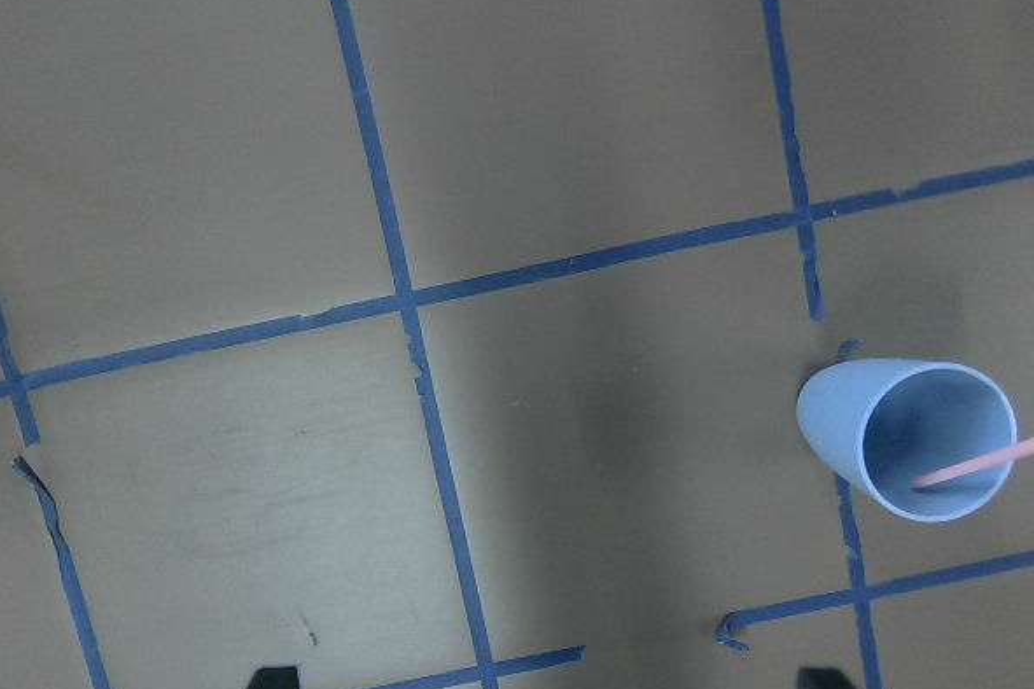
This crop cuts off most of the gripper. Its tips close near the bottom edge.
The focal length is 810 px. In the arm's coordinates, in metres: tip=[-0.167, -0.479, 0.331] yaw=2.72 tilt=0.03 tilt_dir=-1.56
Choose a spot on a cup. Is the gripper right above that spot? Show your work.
Cup: pixel (901, 445)
Spot straight below the gripper: (510, 443)
Offset right in the picture ≈ 0.228 m
Offset up in the picture ≈ -0.002 m
Picture right, in the arm's axes = (cos(yaw), sin(yaw)) = (cos(2.72), sin(2.72)) = (-0.912, 0.409)
Picture up, in the arm's axes = (-sin(yaw), cos(yaw)) = (-0.409, -0.912)
Move = offset right · picture right + offset up · picture up = 0.228 · (-0.912, 0.409) + (-0.002) · (-0.409, -0.912) = (-0.207, 0.095) m
Target = tip + move = (-0.167, -0.479) + (-0.207, 0.095) = (-0.374, -0.384) m
Length of the move = √((-0.207)² + 0.095²) = 0.228 m
Lined up (within 0.02 m)? 0.228 ≥ 0.02, so no
